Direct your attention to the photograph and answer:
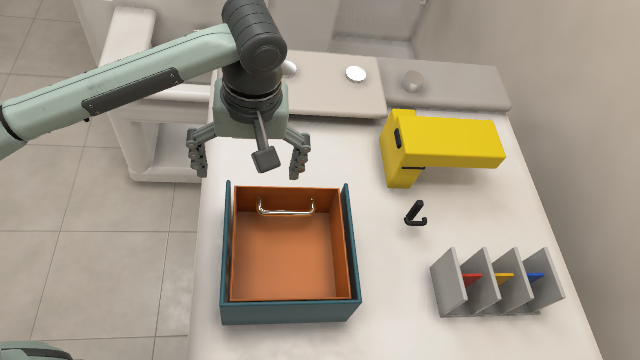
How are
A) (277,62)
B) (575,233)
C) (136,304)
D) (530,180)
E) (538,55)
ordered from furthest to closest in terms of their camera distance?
(136,304), (538,55), (575,233), (530,180), (277,62)

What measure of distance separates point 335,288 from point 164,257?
41.83 inches

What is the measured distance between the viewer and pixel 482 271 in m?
0.765

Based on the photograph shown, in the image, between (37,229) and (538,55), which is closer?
(538,55)

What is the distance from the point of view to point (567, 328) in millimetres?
825

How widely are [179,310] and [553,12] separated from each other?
158.6cm

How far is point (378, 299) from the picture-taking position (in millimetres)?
794

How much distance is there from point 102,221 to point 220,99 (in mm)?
1438

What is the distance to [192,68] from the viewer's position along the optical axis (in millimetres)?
387

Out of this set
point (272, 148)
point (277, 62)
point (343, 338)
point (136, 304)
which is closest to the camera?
point (277, 62)

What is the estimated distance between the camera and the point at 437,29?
6.800 feet

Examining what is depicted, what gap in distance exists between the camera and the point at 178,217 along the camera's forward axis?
1.726 m

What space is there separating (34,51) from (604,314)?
252.8cm

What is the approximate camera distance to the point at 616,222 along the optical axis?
104.6 centimetres

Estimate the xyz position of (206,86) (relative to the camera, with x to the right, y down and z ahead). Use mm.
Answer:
(-365, -301, 1360)

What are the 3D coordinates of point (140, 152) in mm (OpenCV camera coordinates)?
(-683, -105, 1609)

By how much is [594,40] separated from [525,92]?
29.1 cm

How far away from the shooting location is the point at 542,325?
0.820 metres

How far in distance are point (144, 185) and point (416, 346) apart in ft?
4.573

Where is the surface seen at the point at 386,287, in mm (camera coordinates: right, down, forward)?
(127, 206, 809)

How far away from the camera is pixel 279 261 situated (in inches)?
31.04

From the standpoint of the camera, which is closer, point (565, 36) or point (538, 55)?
point (565, 36)

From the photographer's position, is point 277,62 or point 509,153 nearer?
point 277,62
